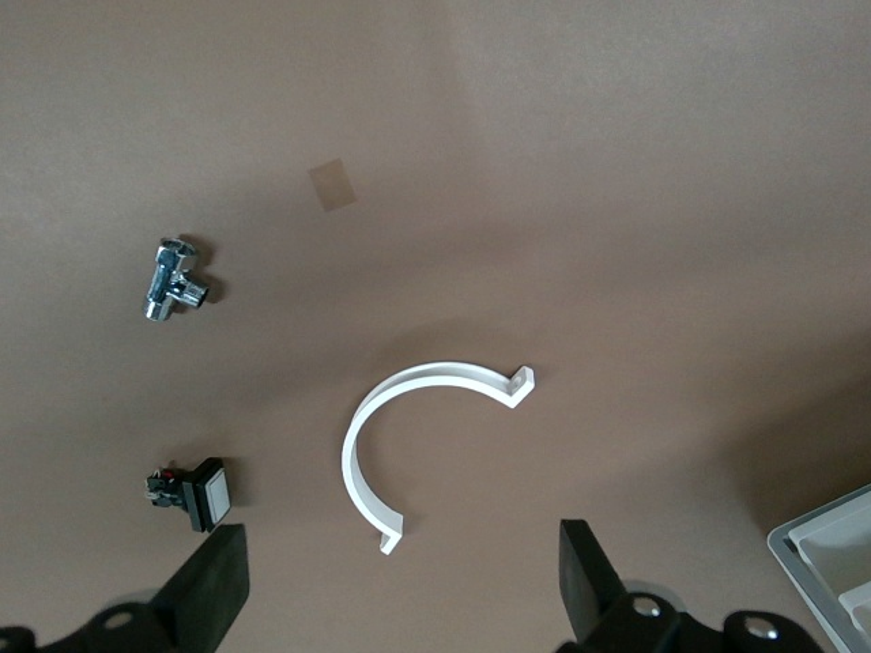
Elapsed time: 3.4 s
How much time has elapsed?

3.4 s

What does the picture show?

A robot gripper's black fingers above a brownish surface with a white curved piece, a shiny metal fitting, a small black part with a pale square face, and the corner of a grey and white tray.

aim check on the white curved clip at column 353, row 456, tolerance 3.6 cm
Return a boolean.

False

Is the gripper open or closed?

Open

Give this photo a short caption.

Gripper over scattered small parts

